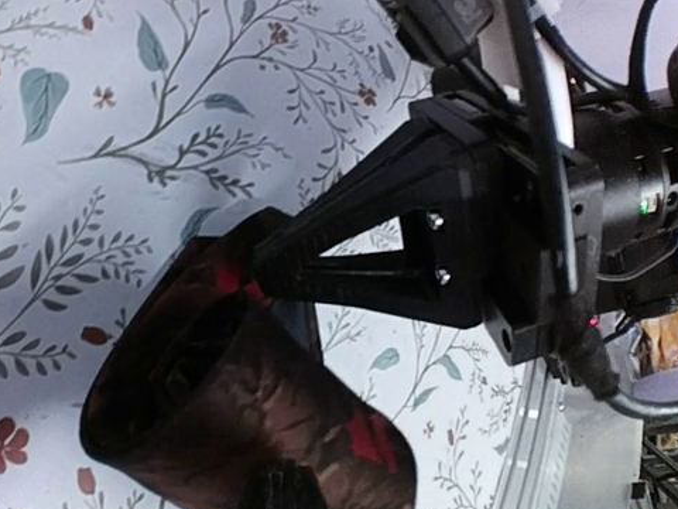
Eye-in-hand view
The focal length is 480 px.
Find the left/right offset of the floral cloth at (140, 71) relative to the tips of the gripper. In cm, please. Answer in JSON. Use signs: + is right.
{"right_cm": -6.2}
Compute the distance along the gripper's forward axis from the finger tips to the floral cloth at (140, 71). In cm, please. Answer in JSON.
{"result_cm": 14.3}
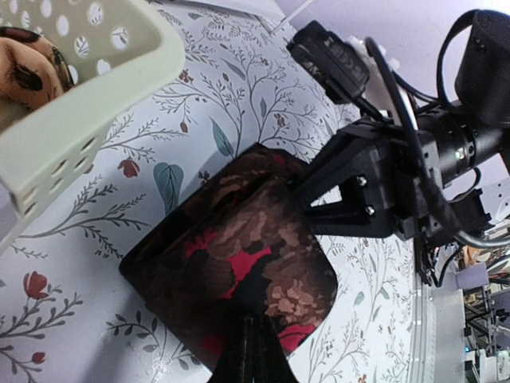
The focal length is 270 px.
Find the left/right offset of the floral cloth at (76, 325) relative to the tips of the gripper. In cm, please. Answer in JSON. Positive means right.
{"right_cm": -7.4}
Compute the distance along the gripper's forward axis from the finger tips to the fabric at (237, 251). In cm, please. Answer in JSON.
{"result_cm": 1.7}
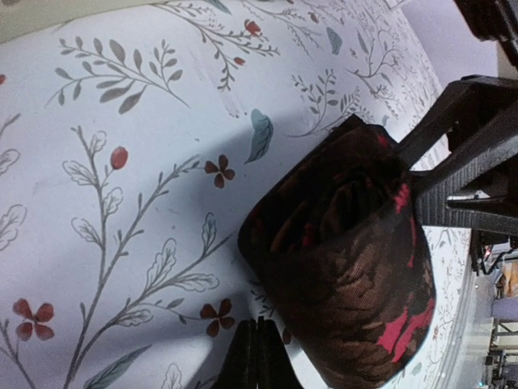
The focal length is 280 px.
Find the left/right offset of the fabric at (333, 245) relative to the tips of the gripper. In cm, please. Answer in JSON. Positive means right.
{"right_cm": 2.0}
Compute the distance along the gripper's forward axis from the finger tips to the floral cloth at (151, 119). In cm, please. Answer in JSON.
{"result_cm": 3.1}
